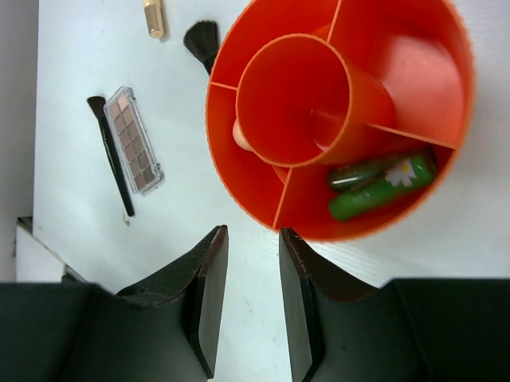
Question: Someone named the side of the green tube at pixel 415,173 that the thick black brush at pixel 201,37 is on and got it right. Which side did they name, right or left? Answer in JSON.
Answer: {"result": "left"}

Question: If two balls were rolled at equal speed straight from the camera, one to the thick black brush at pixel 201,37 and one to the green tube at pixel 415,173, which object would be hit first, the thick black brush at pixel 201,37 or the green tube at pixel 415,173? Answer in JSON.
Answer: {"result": "the green tube"}

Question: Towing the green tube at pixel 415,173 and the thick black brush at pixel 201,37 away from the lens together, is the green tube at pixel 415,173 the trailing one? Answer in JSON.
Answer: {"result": "yes"}

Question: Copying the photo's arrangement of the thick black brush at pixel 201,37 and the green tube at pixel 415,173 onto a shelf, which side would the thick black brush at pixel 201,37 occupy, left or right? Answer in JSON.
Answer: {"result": "left"}

